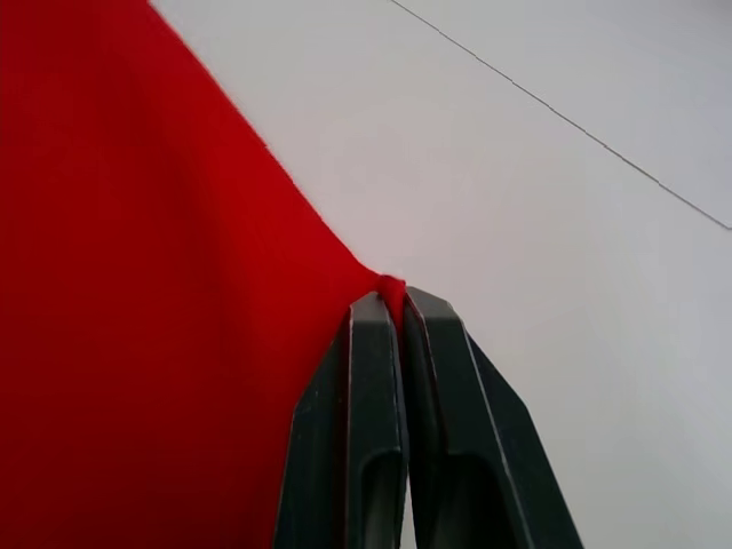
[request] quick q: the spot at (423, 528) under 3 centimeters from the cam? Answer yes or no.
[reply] no
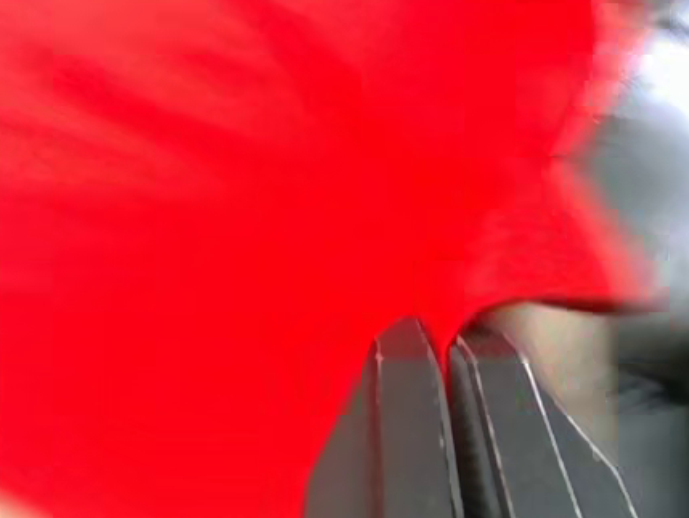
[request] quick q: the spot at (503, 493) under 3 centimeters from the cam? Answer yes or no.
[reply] no
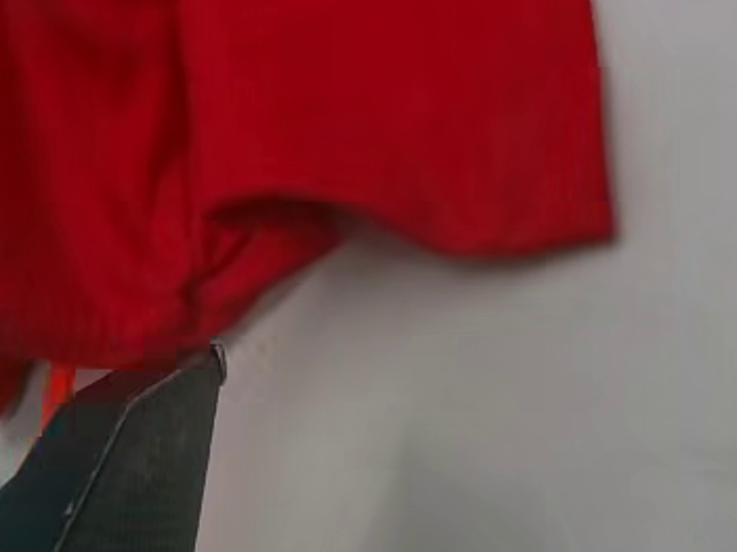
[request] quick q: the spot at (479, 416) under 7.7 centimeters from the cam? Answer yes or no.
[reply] no
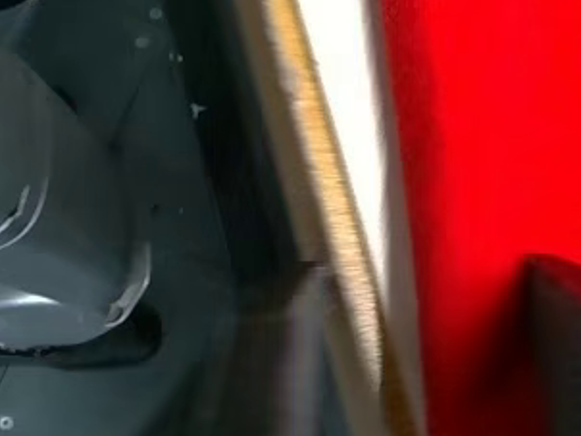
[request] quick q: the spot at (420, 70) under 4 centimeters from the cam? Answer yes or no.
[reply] no
